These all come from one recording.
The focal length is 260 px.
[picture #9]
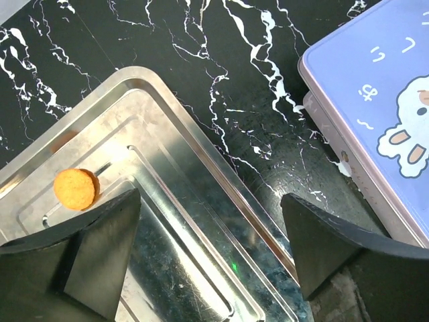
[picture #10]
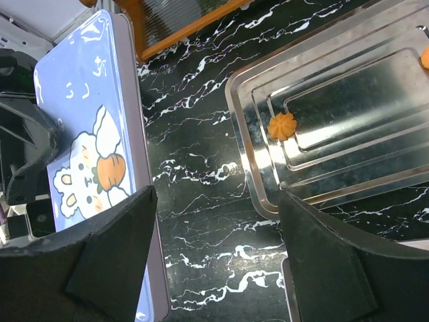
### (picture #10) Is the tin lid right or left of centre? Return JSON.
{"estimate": "left"}

